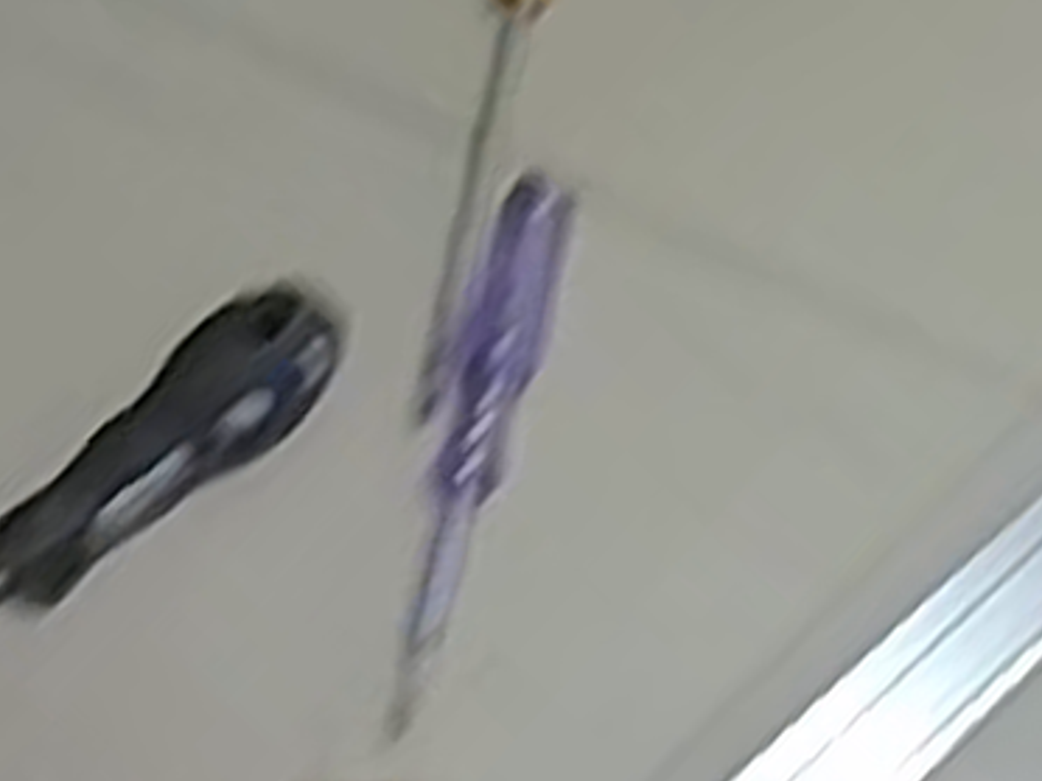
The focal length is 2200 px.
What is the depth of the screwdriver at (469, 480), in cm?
56.5
